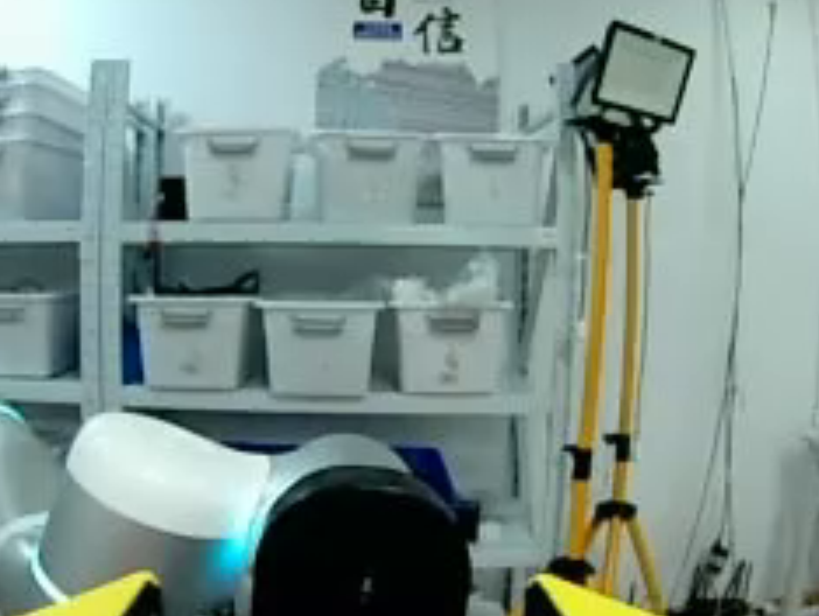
For the small white box at column 320, row 341, the width is 0.25 metres.
In camera coordinates, the small white box at column 320, row 341 has a depth of 1.74 metres.
